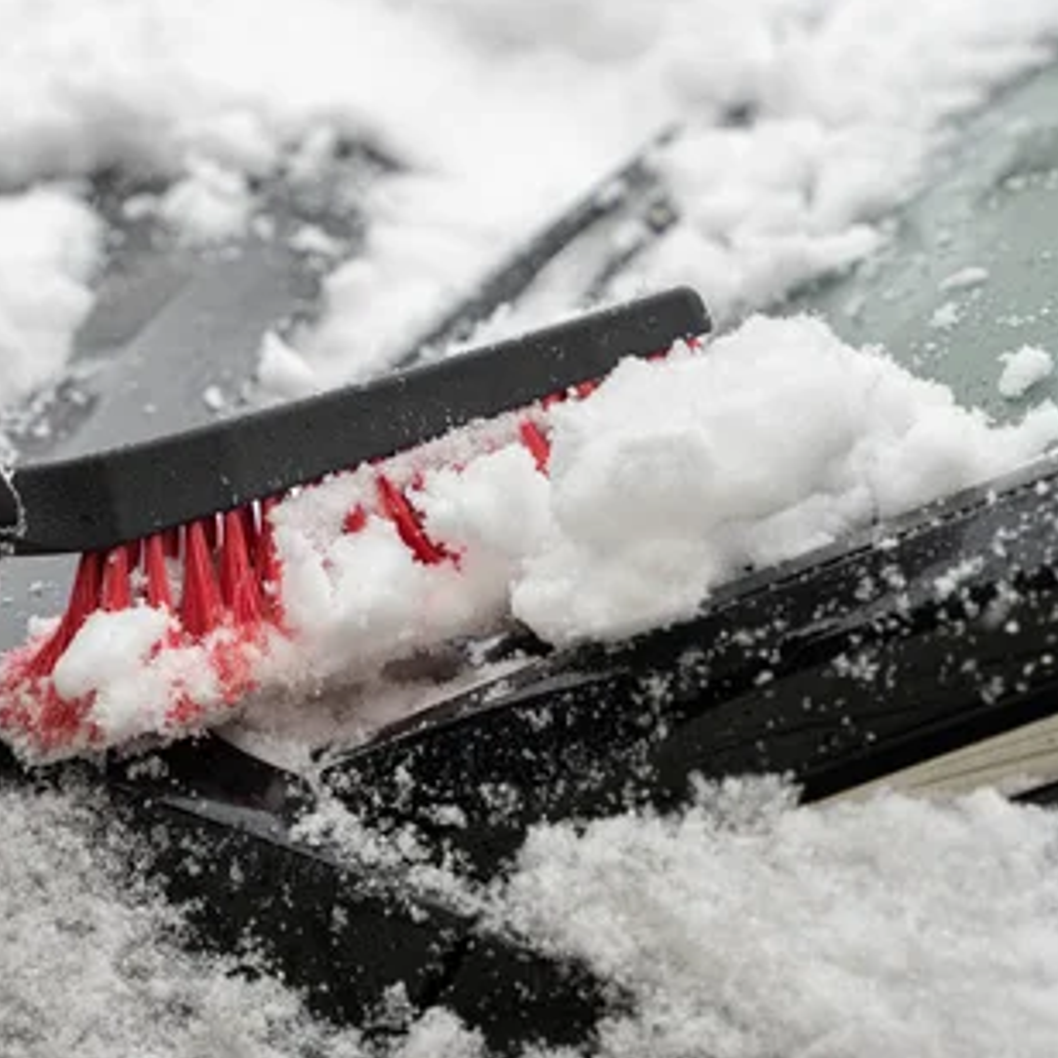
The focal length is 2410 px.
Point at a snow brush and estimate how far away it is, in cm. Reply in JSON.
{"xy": [235, 496], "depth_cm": 73.9}
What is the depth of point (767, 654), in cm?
63.4
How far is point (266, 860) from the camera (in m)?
0.666
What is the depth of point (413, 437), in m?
0.755
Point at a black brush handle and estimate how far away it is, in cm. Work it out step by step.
Location: (331, 427)
Edges: (29, 523), (702, 310)
Apparent size = sqrt((702 - 29)^2 + (523 - 310)^2) = 706 px
Actual size ≈ 21.8 cm
Distance = focal length * actual size / apparent size = 2410 * 21.8 / 706 = 74.4 cm
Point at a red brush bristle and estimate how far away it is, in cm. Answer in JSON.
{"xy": [207, 595], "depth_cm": 72.3}
